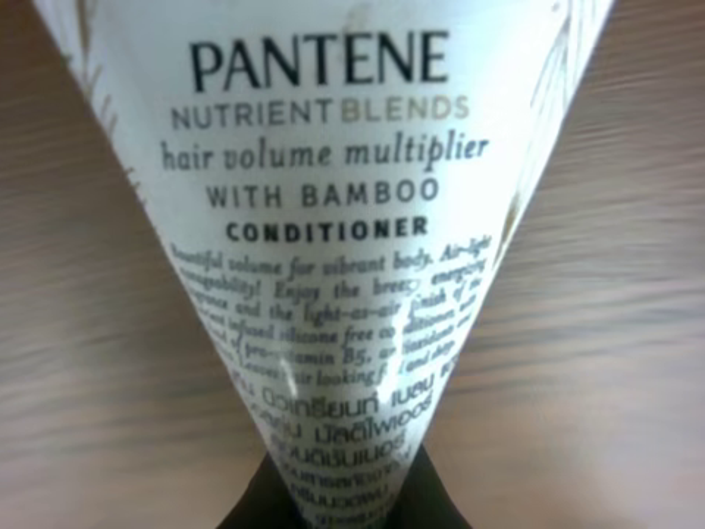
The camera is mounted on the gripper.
How far does the camera sit from the point at (225, 416)? A rough figure will do.
Along the camera's viewing axis, the point at (225, 416) is 16 centimetres out.
From where this photo was taken, how far away is the point at (702, 466)? A rough figure will do.
In this image, the depth of the point at (702, 466) is roughly 21 centimetres.
What depth would a depth sensor at the camera report for the point at (642, 396)? A rough figure will do.
The distance from the camera to the point at (642, 396) is 18 centimetres.
What is the depth value of the point at (689, 501)? A rough figure will do.
The picture puts the point at (689, 501) at a depth of 22 centimetres.
From the camera's viewpoint, is the point at (46, 443) closer in than the point at (658, 174)?
No.
